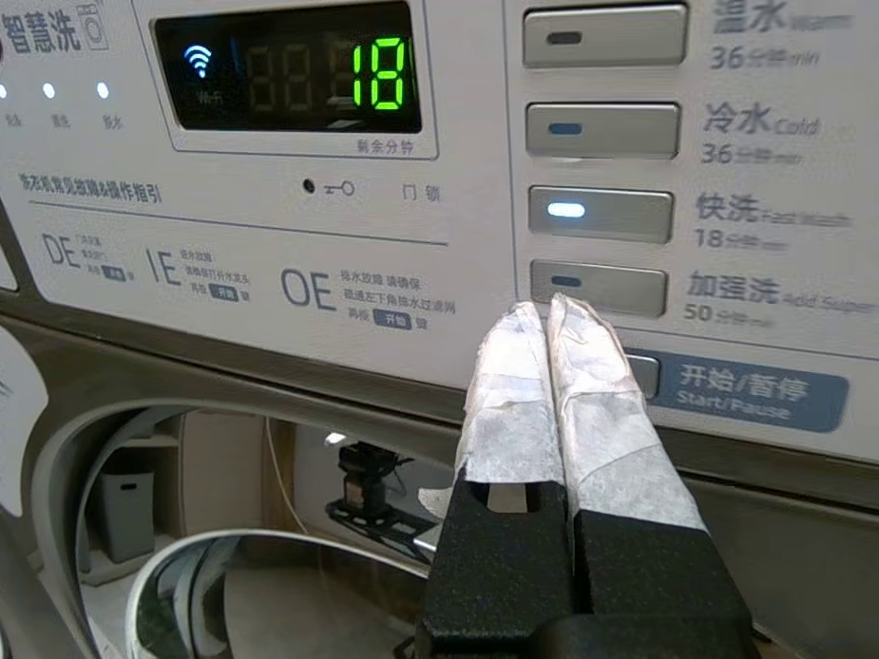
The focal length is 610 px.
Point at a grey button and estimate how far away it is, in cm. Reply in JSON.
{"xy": [607, 131], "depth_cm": 11.8}
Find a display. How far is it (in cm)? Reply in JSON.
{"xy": [286, 69], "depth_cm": 14.4}
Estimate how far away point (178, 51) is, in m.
0.15
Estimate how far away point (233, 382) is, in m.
0.20
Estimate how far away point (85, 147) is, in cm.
18.1
